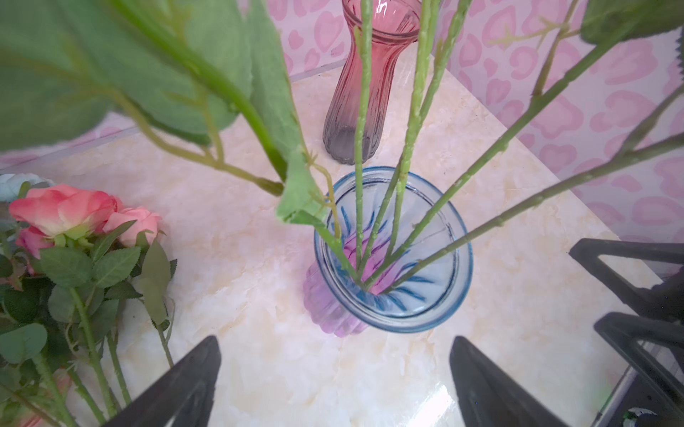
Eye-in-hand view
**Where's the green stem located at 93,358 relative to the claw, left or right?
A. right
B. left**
B

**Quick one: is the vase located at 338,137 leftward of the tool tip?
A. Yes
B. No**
B

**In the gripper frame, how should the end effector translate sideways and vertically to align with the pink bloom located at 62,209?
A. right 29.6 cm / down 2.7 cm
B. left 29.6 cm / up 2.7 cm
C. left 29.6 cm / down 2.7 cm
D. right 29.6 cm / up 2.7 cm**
C

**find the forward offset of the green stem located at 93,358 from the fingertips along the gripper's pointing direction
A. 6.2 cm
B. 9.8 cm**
B

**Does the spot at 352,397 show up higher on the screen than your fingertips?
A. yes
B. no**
B

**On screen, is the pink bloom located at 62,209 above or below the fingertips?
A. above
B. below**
A

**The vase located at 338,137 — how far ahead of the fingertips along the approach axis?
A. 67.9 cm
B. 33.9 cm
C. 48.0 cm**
B

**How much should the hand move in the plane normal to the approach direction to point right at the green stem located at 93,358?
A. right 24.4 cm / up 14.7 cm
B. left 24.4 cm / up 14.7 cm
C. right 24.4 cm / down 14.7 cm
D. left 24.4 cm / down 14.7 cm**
D

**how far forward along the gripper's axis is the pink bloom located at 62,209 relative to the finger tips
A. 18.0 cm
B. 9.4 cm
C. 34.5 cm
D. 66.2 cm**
A

